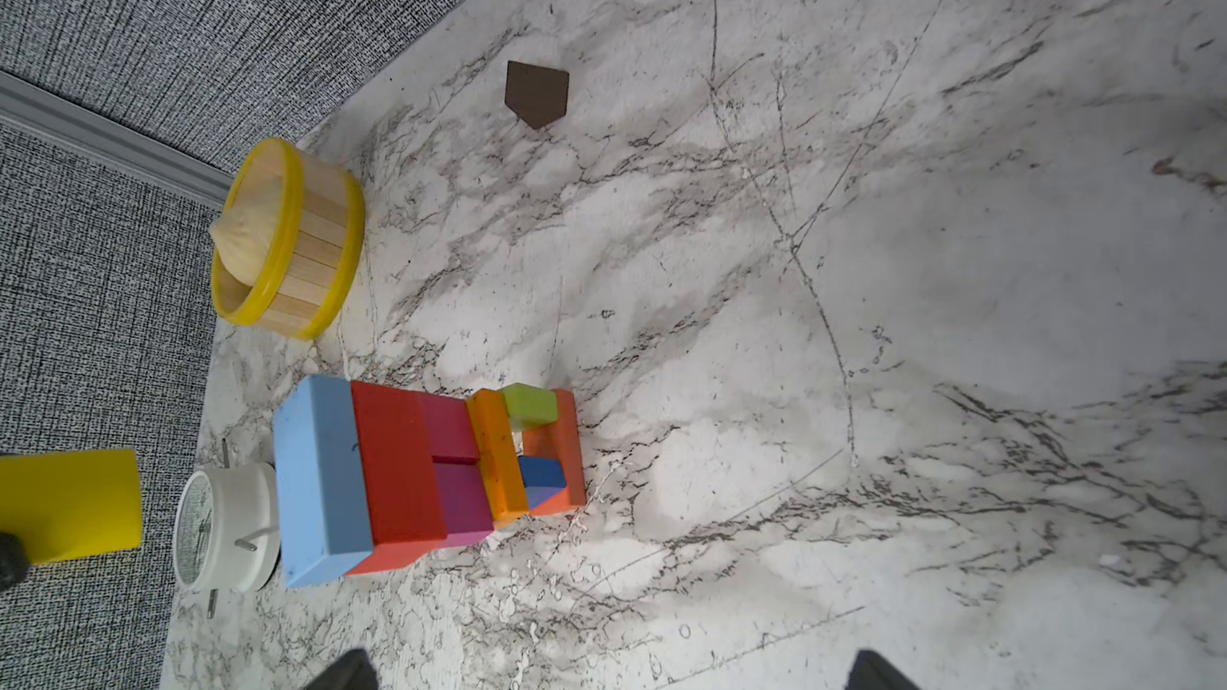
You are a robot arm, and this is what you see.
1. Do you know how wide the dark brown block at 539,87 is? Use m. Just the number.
0.038
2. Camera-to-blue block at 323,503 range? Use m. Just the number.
0.148
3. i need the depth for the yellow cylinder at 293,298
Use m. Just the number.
0.424
